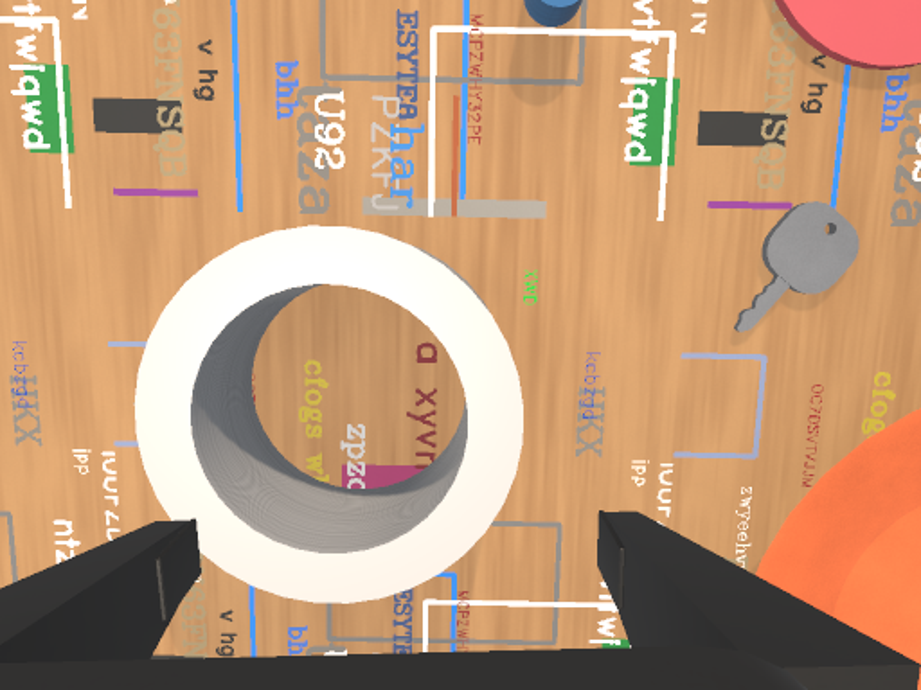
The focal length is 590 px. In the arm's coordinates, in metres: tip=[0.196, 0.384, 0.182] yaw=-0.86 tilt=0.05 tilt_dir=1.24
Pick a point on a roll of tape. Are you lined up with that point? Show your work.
Roll of tape: pixel (267, 493)
Going straight down, the gripper lands at: (426, 417)
Gap right in the image ≈ -0.048 m
Gap up in the image ≈ -0.016 m
Image right, in the arm's axes = (cos(yaw), sin(yaw)) = (cos(-0.86), sin(-0.86)) = (0.652, -0.758)
Image up, in the arm's axes = (-sin(yaw), cos(yaw)) = (0.758, 0.652)
Move = gap right * image right + gap up * image up = -0.048 * (0.652, -0.758) + (-0.016) * (0.758, 0.652) = (-0.043, 0.026) m
Goal = tip + move = (0.196, 0.384) + (-0.043, 0.026) = (0.153, 0.410) m
Distance to move = sqrt((-0.043)^2 + 0.026^2) = 0.050 m
Lined up (within 0.02 m)? 0.050 >= 0.02, so no
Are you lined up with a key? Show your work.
Key: pixel (803, 256)
Going straight down, the gripper lands at: (426, 417)
Gap right in the image ≈ 0.128 m
Gap up in the image ≈ 0.056 m
Image right, in the arm's axes = (cos(yaw), sin(yaw)) = (cos(-0.86), sin(-0.86)) = (0.652, -0.758)
Image up, in the arm's axes = (-sin(yaw), cos(yaw)) = (0.758, 0.652)
Move = gap right * image right + gap up * image up = 0.128 * (0.652, -0.758) + 0.056 * (0.758, 0.652) = (0.126, -0.061) m
Goal = tip + move = (0.196, 0.384) + (0.126, -0.061) = (0.322, 0.323) m
Distance to move = sqrt(0.126^2 + (-0.061)^2) = 0.140 m
Lined up (within 0.02 m)? 0.140 >= 0.02, so no
